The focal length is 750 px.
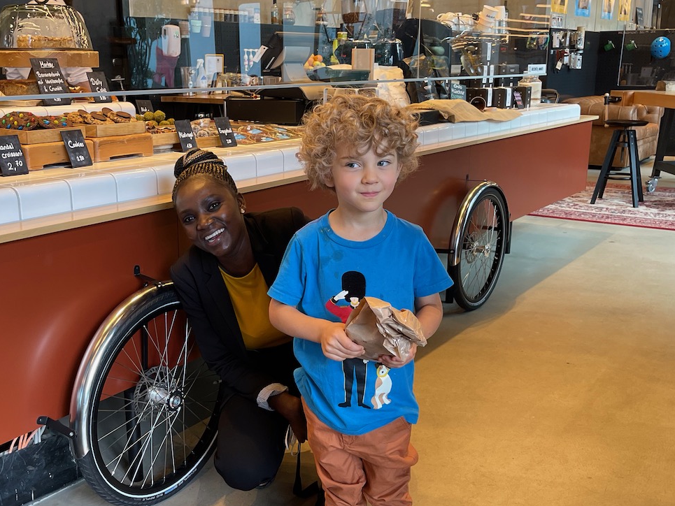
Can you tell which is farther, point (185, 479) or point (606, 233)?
point (606, 233)

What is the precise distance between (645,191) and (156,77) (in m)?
6.47

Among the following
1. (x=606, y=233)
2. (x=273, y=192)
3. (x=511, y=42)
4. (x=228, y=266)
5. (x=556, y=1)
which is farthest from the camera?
(x=556, y=1)

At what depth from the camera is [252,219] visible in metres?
2.19

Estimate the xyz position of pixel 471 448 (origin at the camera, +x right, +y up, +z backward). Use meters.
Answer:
(0.46, -0.68, -2.64)

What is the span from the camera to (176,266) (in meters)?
2.09

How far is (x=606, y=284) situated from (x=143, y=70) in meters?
3.14

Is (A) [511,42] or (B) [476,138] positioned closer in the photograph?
(B) [476,138]

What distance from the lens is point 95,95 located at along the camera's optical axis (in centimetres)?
234

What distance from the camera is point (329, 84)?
3.58 meters

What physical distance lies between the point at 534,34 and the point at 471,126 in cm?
181

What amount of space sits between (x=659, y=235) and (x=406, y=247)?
500 cm

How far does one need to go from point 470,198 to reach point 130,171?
2.05m

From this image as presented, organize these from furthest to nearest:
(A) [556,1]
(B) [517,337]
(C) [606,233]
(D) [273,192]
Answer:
(A) [556,1] > (C) [606,233] > (B) [517,337] > (D) [273,192]

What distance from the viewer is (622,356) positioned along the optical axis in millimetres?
3534

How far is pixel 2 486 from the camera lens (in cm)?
212

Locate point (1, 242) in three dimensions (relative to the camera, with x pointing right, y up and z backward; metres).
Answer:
(-0.80, 0.03, -1.72)

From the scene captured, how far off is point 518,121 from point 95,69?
245cm

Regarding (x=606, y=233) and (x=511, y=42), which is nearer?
(x=511, y=42)

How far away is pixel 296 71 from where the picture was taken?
349cm

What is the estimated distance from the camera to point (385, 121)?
163cm

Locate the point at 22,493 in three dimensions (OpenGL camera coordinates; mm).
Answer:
(-954, -732, -2188)

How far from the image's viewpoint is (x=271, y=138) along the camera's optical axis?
301cm
